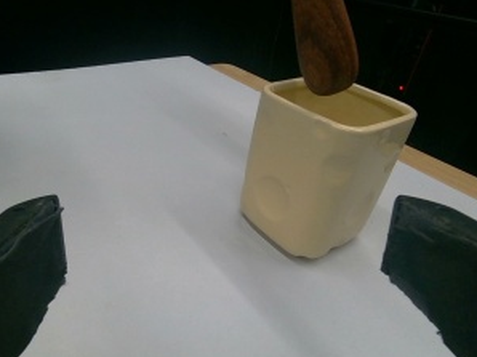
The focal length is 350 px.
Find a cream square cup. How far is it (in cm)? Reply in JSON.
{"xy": [328, 140], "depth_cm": 19.8}
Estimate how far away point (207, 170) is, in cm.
35.0
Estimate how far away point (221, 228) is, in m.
0.281
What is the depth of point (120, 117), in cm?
43.1
